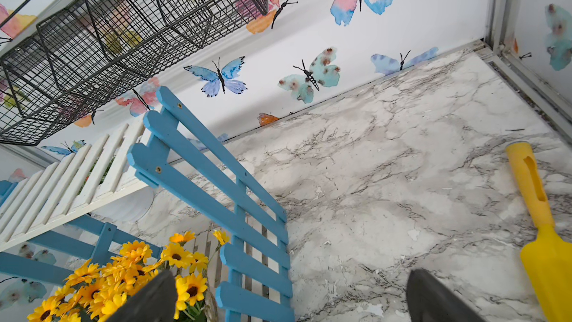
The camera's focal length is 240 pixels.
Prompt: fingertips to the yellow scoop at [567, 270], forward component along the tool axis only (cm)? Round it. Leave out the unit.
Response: 11

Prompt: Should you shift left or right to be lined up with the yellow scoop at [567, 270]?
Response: right

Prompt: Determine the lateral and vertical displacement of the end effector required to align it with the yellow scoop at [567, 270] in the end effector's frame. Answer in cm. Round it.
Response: 29 right and 13 down

